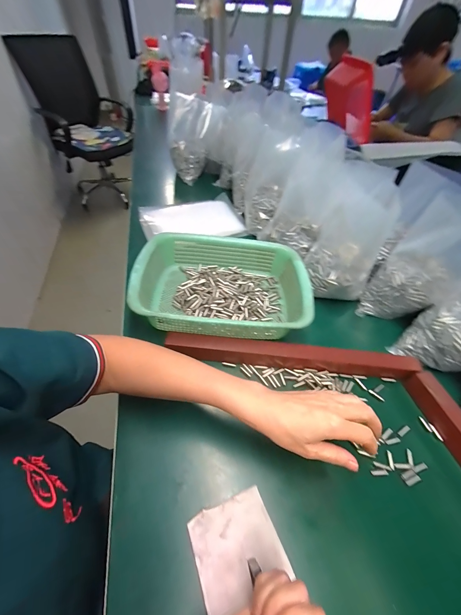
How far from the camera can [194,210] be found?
0.671 meters

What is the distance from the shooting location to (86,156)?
62.17 inches

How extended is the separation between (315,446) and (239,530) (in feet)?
0.424

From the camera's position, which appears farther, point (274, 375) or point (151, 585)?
point (274, 375)

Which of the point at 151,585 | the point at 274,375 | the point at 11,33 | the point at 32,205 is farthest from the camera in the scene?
the point at 11,33

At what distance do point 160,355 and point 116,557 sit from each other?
20.5 centimetres

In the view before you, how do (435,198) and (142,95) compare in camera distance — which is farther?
(142,95)

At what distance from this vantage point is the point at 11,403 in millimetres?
197

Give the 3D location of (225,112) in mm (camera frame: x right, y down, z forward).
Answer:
(-12, -535, 689)

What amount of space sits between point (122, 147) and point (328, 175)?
1.765 meters

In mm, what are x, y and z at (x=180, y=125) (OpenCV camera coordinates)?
(-151, -549, 754)

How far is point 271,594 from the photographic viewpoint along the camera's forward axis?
199 mm

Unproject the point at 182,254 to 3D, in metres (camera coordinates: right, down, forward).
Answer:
(-0.098, -0.110, 0.515)

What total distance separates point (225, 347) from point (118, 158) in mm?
1946

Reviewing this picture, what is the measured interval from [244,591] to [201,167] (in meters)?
0.927

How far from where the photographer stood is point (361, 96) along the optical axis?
935 mm

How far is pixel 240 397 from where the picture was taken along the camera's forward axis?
26.3 centimetres

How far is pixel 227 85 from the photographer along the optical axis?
1.093 meters

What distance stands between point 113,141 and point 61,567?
7.039 feet

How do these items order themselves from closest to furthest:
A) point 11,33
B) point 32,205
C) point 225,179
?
point 225,179, point 32,205, point 11,33

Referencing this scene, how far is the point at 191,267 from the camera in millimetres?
529

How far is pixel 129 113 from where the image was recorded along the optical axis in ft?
5.453

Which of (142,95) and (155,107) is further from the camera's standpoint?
(142,95)
